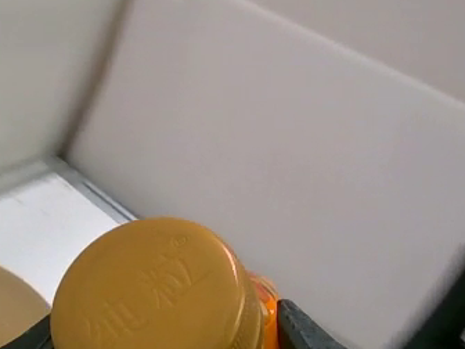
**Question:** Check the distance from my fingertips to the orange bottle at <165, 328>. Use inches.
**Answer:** roughly 2 in

